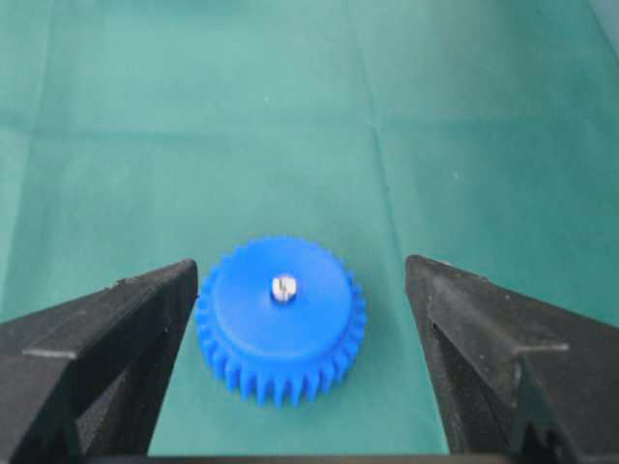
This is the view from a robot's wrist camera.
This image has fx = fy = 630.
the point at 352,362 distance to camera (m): 0.338
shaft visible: Yes.
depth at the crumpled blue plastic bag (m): Can't see any crumpled blue plastic bag.
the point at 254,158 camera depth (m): 0.415
